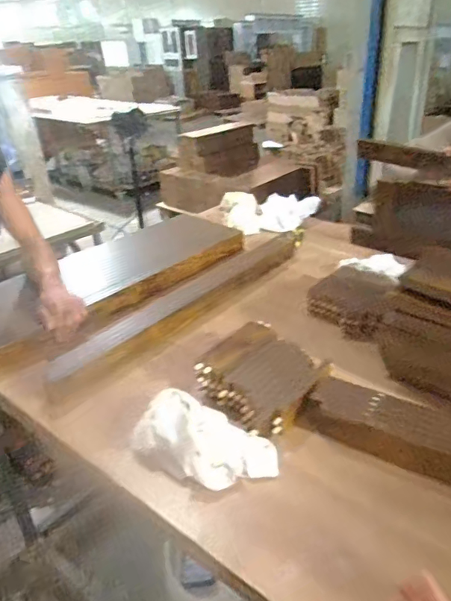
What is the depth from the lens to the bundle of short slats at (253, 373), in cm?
90.8
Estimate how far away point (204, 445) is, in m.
0.729
